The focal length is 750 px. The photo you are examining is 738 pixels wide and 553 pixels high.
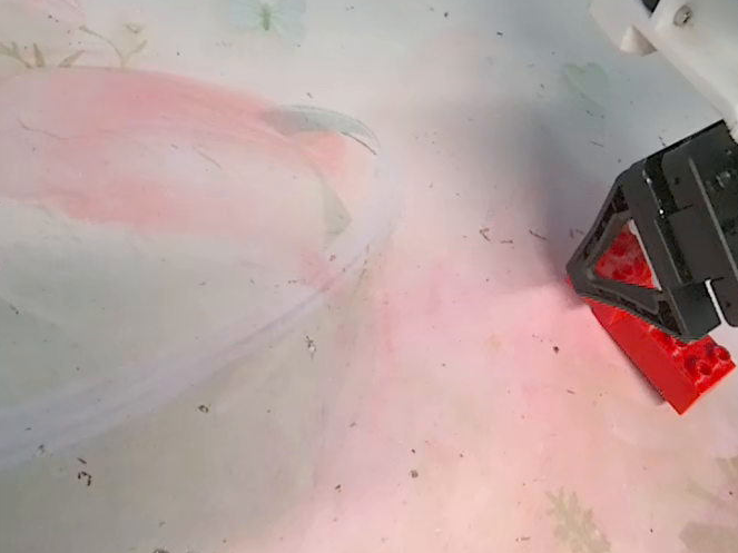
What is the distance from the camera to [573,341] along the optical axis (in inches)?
13.55

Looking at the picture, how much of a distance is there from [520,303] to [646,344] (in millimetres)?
61

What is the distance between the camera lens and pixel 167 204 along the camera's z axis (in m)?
0.311

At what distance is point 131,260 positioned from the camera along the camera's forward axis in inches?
11.69

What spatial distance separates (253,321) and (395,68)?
0.154 metres

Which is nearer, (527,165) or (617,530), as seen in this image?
(617,530)

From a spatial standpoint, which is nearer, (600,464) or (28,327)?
(28,327)

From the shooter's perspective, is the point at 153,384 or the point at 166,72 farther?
the point at 166,72

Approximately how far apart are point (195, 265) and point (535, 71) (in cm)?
22.6

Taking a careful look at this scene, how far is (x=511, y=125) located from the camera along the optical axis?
0.394 meters

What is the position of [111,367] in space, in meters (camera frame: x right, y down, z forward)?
(-0.085, 0.029, 0.278)

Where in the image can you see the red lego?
(677, 357)

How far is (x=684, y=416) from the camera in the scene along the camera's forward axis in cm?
34.5

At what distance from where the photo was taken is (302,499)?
276mm

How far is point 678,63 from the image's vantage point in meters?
0.251

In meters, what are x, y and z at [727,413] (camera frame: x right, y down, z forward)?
(0.182, 0.066, 0.355)

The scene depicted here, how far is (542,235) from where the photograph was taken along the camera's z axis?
367 millimetres

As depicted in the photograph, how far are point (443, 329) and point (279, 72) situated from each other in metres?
0.137
